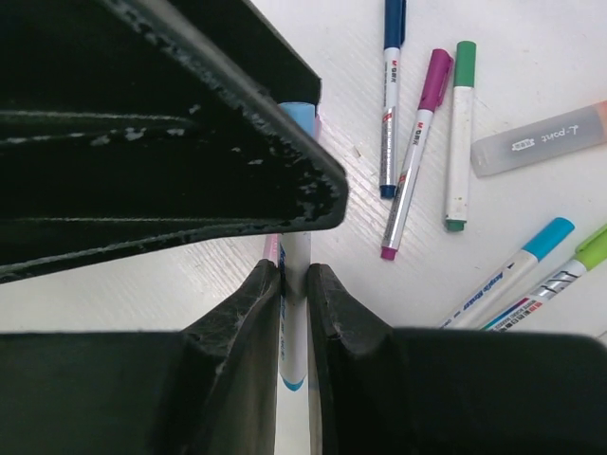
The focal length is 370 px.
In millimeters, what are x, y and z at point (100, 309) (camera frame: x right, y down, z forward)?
(-148, 62, 272)

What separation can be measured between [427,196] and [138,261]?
8.16 inches

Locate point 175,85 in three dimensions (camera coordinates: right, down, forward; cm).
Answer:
(-2.1, -2.3, 6.2)

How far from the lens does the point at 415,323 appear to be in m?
0.241

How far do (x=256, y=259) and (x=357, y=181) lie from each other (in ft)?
0.284

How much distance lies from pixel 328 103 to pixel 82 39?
0.214 m

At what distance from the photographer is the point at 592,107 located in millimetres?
223

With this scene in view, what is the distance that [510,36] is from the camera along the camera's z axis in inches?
9.55

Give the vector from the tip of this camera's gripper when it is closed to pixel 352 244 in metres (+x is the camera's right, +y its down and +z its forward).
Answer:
(0.037, -0.006, 0.100)

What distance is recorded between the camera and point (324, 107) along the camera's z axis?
25.7 centimetres

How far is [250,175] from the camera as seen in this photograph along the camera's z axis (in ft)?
0.241

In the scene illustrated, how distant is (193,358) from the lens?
38 mm

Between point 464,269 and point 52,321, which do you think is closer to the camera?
point 464,269

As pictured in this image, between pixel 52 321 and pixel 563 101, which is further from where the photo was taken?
pixel 52 321

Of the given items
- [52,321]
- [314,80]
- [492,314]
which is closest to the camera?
[314,80]

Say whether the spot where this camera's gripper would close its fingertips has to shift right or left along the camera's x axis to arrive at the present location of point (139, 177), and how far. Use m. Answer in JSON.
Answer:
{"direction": "left", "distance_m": 0.028}

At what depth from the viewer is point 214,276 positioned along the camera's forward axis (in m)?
0.261

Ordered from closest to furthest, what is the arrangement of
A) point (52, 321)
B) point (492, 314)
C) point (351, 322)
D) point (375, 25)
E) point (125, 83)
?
point (125, 83) < point (351, 322) < point (492, 314) < point (375, 25) < point (52, 321)

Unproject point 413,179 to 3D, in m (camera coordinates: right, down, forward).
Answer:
(0.072, -0.029, 0.239)

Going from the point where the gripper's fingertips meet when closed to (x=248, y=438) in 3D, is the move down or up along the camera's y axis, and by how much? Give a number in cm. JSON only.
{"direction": "down", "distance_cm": 2.3}

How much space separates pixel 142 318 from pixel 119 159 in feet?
0.754

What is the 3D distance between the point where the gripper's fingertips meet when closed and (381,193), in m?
0.115

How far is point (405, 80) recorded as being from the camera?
0.250 meters

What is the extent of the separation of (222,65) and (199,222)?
1.22 inches

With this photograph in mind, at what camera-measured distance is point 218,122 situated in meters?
0.066

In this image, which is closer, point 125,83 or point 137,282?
point 125,83

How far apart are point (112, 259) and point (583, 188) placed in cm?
26.9
